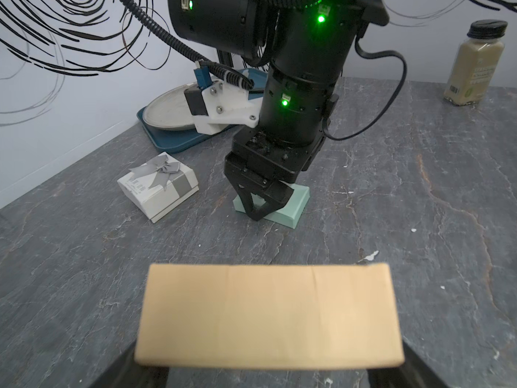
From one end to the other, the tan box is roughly eight centimetres.
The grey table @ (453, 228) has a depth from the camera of twenty-five centimetres.
